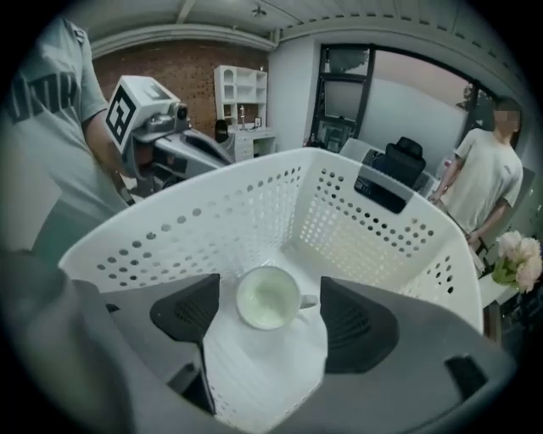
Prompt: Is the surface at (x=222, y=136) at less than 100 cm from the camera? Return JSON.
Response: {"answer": false}

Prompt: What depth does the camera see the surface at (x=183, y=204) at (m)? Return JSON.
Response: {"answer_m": 0.10}

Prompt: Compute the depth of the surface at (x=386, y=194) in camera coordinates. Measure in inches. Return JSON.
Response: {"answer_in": 48}

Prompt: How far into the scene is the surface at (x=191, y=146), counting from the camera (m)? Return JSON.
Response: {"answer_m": 0.14}

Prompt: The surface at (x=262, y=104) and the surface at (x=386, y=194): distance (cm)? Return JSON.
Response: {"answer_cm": 286}

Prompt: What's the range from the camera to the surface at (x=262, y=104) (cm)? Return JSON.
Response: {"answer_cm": 227}

